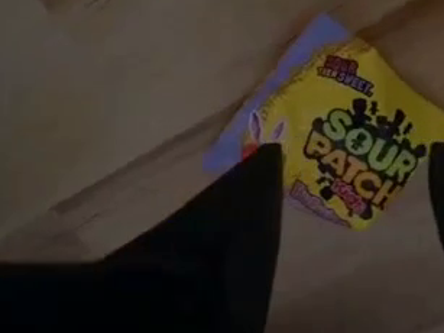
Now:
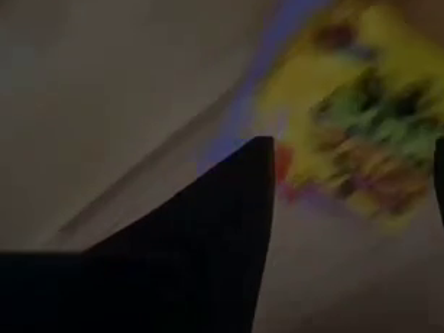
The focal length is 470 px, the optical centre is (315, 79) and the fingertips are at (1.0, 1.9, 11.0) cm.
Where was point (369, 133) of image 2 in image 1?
[352, 147]
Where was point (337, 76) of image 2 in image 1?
[338, 97]
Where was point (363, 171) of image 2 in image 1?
[344, 178]
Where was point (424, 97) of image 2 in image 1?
[402, 124]
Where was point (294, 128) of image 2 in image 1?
[292, 137]
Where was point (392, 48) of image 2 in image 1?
[380, 84]
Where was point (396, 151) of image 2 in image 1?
[373, 164]
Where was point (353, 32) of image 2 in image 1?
[353, 68]
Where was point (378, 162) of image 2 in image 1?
[356, 172]
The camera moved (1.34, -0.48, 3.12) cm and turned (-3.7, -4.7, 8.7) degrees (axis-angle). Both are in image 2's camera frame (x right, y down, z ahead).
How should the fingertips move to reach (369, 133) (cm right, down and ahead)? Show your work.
In image 1: (352, 147)
Lens distortion: small
Without the rotation = (352, 147) rotated by (3.7, 4.7, -8.7) degrees = (398, 108)
Shift in x = 398 − 369 = 29 px
Pixels from centre = 398 − 315 = 83 px
Depth = (focal length × move right − pixels from centre × move ahead) ÷ shift = (470 × 1.34 − 83 × 3.12) ÷ 29 = (629.8 − 258.96) ÷ 29 = 370.84 ÷ 29 = 12.8 cm
Right of the camera = (x − centre x) × depth ÷ focal length = (369 − 315) × 12.8 ÷ 470 = 1.5 cm
Down from the camera = (y − centre y) × depth ÷ focal length = (133 − 79) × 12.8 ÷ 470 = 1.5 cm
Offset = (right, down, depth) − fingertips = (1.5, 1.5, 12.8) − (1.0, 1.9, 11.0) = (0.5, -0.4, 1.8) cm
Is that point where the fingertips would close? no
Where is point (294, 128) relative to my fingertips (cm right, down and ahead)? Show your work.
In image 1: (292, 137)
Lens distortion: small
Without the rotation = (292, 137) rotated by (3.7, 4.7, -8.7) degrees = (337, 106)
Shift in x = 337 − 294 = 43 px
Pixels from centre = 337 − 315 = 22 px
Depth = (focal length × move right − pixels from centre × move ahead) ÷ shift = (470 × 1.34 − 22 × 3.12) ÷ 43 = (629.8 − 68.64) ÷ 43 = 561.16 ÷ 43 = 13.1 cm
Right of the camera = (x − centre x) × depth ÷ focal length = (294 − 315) × 13.1 ÷ 470 = -0.6 cm
Down from the camera = (y − centre y) × depth ÷ focal length = (128 − 79) × 13.1 ÷ 470 = 1.4 cm
Offset = (right, down, depth) − fingertips = (-0.6, 1.4, 13.1) − (1.0, 1.9, 11.0) = (-1.6, -0.5, 2.1) cm
Is that point where the fingertips would close? no
